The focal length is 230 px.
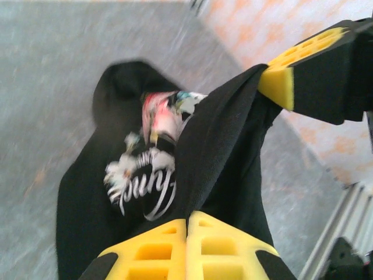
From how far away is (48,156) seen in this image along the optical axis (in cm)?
31.4

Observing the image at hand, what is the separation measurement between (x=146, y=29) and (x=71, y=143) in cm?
35.3

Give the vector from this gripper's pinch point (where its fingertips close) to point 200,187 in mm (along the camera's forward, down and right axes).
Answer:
(6, -14, 6)

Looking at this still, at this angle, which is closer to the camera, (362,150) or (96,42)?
(96,42)

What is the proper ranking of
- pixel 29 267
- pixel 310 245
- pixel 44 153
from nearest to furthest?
pixel 29 267, pixel 44 153, pixel 310 245

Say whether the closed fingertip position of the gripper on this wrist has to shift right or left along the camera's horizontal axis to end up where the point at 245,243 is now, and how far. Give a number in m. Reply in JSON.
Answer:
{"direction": "right", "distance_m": 0.017}

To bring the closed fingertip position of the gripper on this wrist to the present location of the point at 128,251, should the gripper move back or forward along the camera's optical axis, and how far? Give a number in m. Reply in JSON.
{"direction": "back", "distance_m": 0.029}

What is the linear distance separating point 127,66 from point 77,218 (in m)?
0.276

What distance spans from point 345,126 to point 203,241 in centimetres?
67.4

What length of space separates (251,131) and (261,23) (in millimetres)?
577

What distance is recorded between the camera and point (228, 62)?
634 millimetres

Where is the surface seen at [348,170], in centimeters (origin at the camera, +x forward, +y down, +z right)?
(62.9, 8.3, 45.6)

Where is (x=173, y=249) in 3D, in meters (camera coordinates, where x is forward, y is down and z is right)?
(0.067, 0.032, -0.003)

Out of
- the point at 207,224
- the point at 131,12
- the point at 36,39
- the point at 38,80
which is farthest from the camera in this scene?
the point at 131,12

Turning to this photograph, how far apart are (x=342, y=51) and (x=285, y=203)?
38.9 cm

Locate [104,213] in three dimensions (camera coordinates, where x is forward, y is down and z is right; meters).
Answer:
(0.286, 0.092, -0.099)

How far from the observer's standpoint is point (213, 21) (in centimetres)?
75.5

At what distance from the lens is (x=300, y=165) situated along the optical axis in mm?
548

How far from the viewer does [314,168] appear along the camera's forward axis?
1.862ft

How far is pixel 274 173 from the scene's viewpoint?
19.48 inches

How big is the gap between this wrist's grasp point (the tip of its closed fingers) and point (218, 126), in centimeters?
5.9

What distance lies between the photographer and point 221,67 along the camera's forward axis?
0.605m

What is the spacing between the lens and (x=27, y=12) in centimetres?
42.0

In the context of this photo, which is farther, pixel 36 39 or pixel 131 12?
pixel 131 12

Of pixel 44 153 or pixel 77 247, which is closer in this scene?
pixel 77 247

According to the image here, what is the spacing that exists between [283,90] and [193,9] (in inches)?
27.82

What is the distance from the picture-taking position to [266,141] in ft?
1.747
